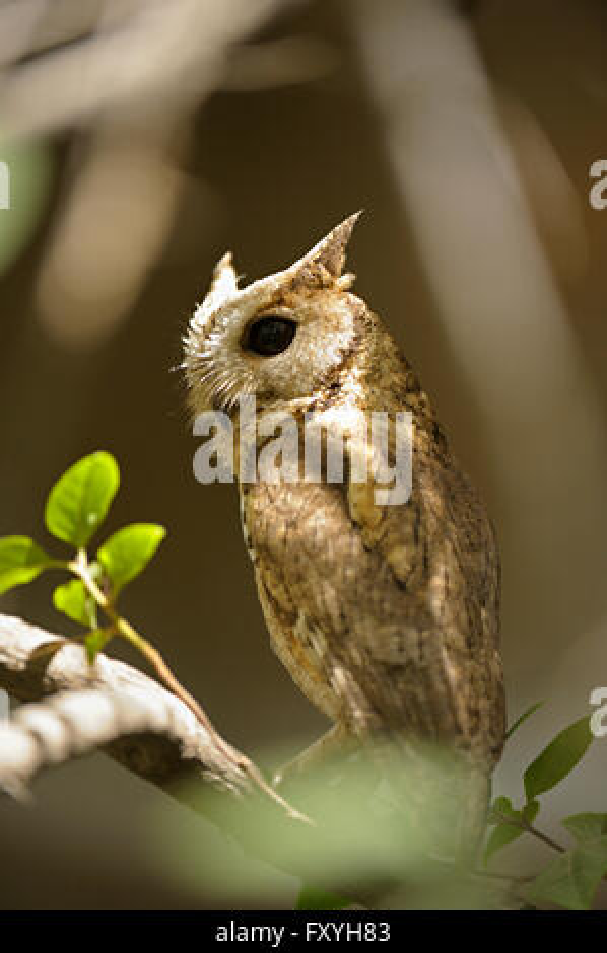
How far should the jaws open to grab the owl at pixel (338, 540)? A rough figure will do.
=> The owl at pixel (338, 540) is approximately 8 centimeters in width.
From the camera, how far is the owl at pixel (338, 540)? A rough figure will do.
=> The camera sees the owl at pixel (338, 540) at a depth of 45 centimeters.
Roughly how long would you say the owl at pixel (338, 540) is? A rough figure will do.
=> The real-world length of the owl at pixel (338, 540) comes to approximately 22 centimeters.
